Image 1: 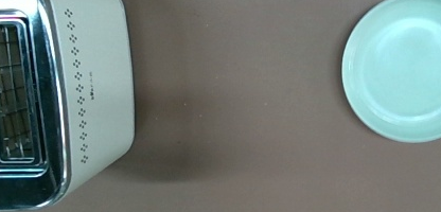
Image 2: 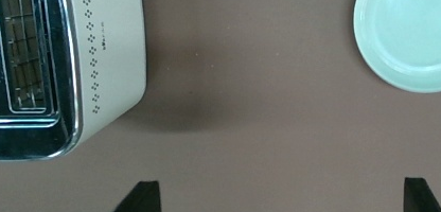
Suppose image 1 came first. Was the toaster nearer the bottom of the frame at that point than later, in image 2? yes
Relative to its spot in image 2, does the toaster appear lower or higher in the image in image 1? lower
